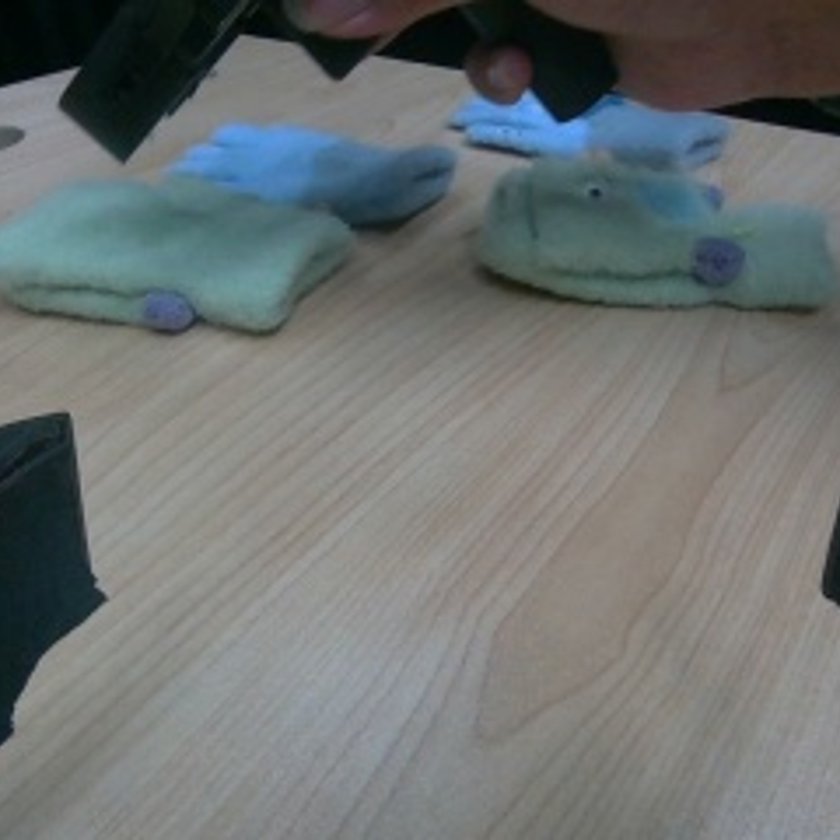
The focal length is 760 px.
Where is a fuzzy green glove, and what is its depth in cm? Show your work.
Location: (614, 236)
Endpoints: (486, 212), (834, 273)
Apparent size = sqrt((834 - 486)**2 + (273 - 212)**2) = 353 px
Actual size ~ 11.3 cm
Distance from the camera = focal length * actual size / apparent size = 760 * 11.3 / 353 = 24.3 cm
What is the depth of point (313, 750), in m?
0.134
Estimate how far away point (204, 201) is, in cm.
27.5
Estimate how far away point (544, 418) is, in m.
0.206
